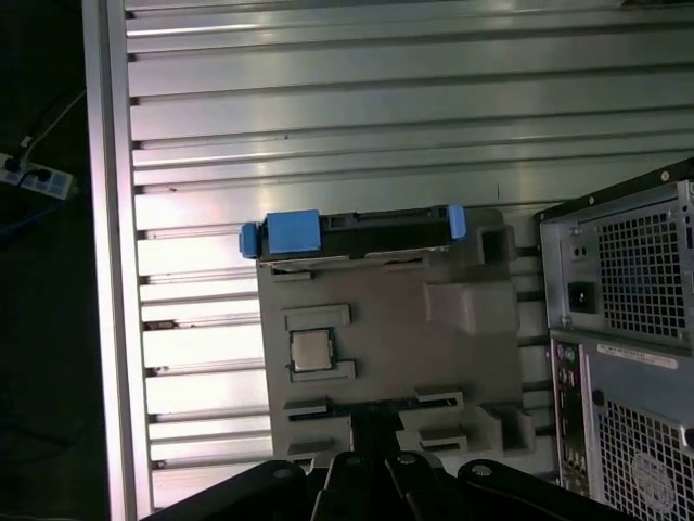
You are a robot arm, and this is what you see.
The stand at <381, 315> has a depth from the camera of thirty-seven centimetres.
The camera sees the processor chip at <310, 350> at a depth of thirty-six centimetres.
The range from the camera to the point at <324, 35> is thirty-nine centimetres.
The camera sees the point at <519, 380> at a depth of thirty-seven centimetres.
The camera depth at the point at <281, 103> is thirty-nine centimetres.
